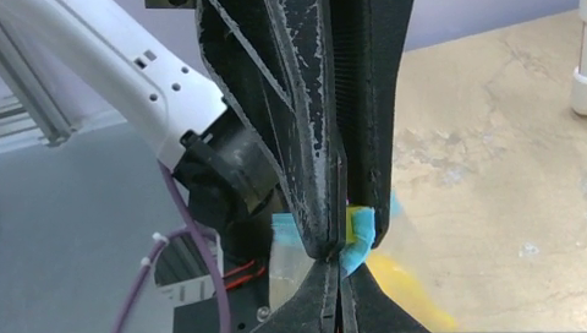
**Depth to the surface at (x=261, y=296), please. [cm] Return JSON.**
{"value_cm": 46}

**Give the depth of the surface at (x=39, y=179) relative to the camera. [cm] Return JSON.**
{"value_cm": 67}

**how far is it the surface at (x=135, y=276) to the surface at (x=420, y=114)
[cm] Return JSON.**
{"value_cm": 34}

